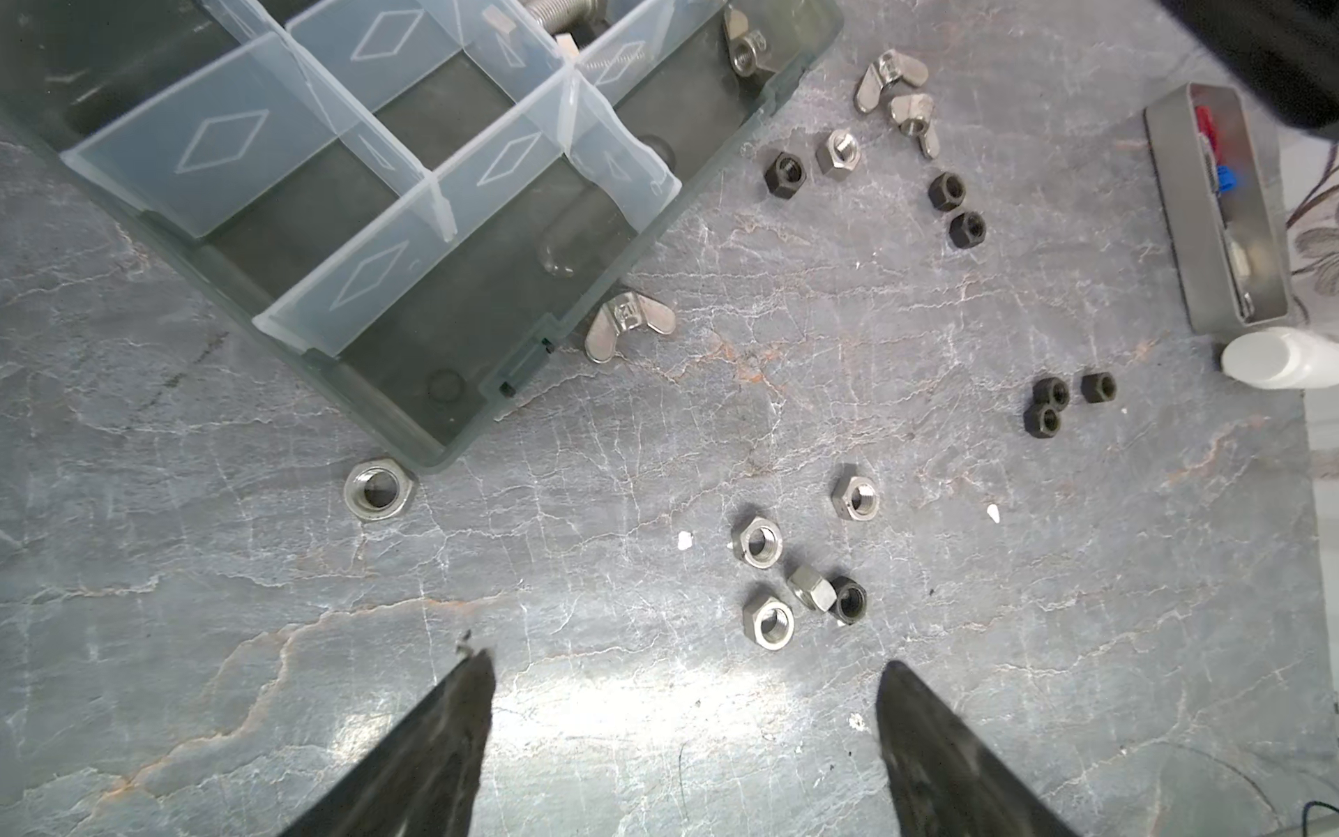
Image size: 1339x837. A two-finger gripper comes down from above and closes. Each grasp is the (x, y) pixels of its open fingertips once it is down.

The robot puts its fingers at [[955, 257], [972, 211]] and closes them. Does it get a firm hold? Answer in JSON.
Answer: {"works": true}

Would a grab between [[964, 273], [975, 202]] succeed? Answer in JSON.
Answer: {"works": true}

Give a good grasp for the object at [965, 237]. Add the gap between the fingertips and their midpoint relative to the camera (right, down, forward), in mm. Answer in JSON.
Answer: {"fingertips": [[948, 264], [979, 204]], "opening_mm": 57, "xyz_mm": [195, -118, 328]}

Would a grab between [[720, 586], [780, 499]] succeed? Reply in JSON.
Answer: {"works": true}

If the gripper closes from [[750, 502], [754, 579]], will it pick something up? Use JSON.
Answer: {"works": true}

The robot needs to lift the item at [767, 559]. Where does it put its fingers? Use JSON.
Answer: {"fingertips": [[741, 585], [762, 497]]}

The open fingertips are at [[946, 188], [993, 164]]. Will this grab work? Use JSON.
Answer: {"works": false, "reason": "finger_hits_object"}

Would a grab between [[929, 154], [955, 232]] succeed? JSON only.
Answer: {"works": false, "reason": "blocked"}

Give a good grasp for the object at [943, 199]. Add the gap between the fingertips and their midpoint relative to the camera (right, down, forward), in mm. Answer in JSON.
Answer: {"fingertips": [[925, 225], [954, 163]], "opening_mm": 56, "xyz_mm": [176, -142, 324]}

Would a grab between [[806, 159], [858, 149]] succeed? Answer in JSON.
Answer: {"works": true}

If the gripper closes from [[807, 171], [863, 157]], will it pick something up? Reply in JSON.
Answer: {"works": true}

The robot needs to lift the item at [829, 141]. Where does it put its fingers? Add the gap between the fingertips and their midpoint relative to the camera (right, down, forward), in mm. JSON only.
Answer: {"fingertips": [[811, 128], [856, 189]], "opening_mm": 46, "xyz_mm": [95, -151, 297]}

